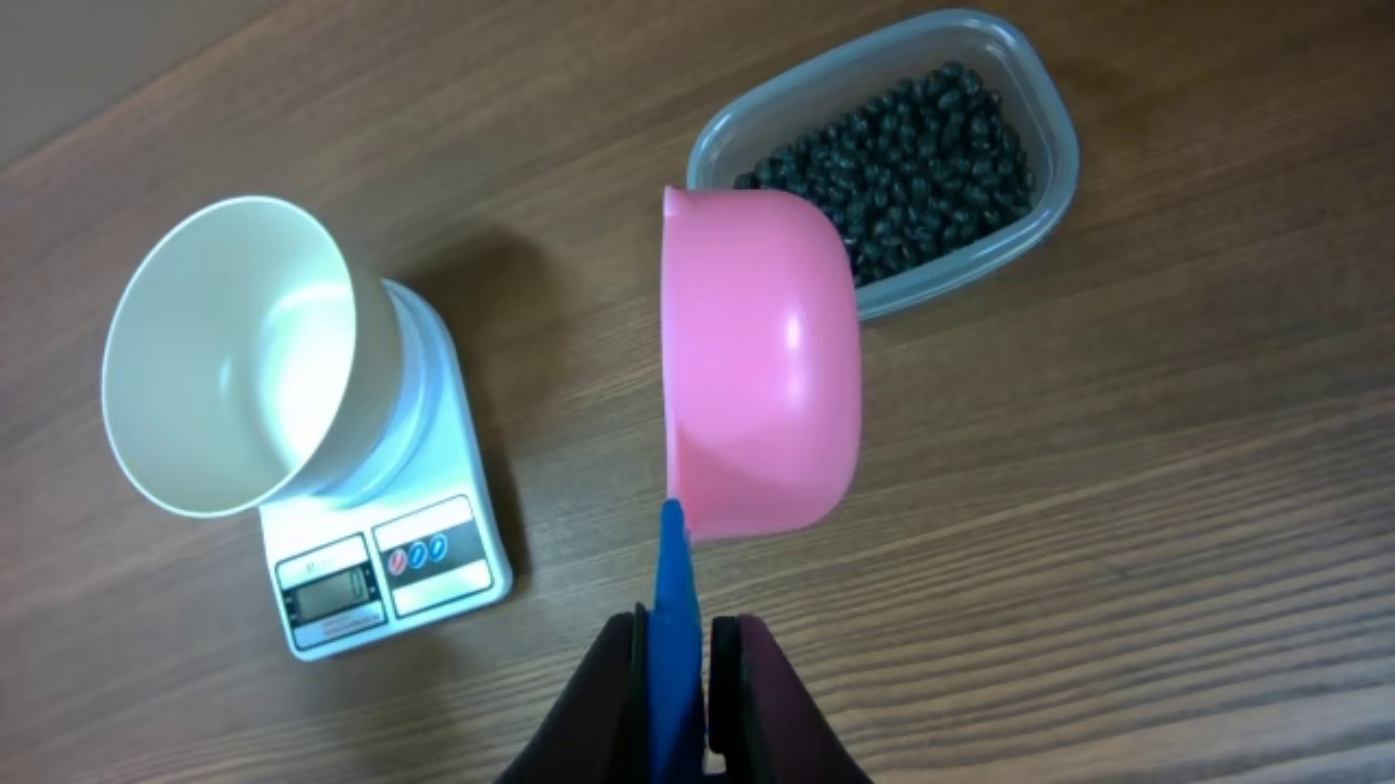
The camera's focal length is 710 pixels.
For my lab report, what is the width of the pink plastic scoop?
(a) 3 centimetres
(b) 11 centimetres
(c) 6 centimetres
(a) 3 centimetres
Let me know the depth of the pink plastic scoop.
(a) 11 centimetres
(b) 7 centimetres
(a) 11 centimetres
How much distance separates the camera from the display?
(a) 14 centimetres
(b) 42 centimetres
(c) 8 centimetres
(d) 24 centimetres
(b) 42 centimetres
